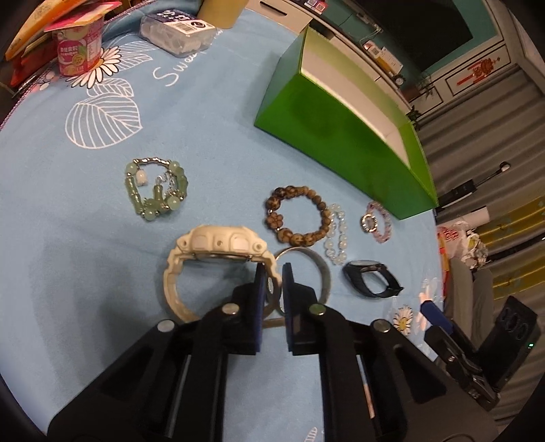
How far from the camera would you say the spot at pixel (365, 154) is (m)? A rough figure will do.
It's 0.19m away.
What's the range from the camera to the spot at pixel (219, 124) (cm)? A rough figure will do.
It's about 17cm away.
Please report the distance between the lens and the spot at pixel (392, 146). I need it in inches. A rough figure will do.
Around 14in.
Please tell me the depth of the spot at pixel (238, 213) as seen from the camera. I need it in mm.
Maybe 151mm.
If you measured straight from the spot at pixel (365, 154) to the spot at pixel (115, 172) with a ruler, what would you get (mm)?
Around 220mm.
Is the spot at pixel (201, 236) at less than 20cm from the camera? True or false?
true
